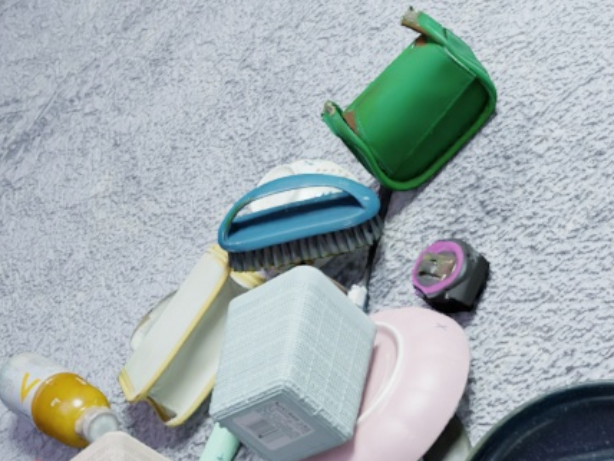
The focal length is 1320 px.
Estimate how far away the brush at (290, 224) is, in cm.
111.7
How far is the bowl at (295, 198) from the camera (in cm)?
119.6
